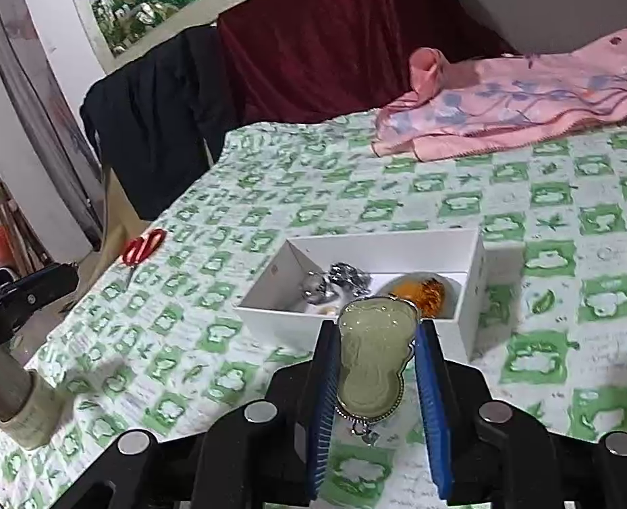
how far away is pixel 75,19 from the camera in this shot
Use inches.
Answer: 48 inches
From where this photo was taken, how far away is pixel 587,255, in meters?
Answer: 0.27 meters
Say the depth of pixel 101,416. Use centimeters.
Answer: 35 centimeters
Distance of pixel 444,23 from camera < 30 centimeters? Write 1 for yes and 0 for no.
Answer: 0
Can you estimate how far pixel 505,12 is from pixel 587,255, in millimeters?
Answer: 639 millimeters
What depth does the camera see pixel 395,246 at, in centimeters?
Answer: 34 centimeters
